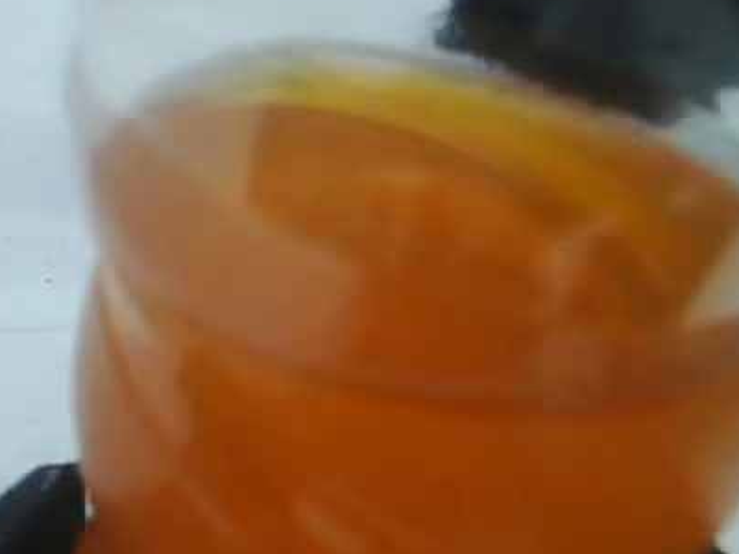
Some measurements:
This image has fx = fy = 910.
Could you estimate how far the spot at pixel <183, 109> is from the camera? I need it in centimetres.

Its depth is about 26.1 cm.

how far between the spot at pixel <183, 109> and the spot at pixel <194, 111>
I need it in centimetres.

0.3 cm or so.

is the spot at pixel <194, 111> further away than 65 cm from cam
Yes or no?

No

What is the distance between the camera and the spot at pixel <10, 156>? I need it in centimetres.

I'd estimate 22.7 cm.

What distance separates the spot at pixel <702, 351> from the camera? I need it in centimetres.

Looks like 21.2 cm.

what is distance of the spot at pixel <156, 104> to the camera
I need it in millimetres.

Depth: 262 mm.

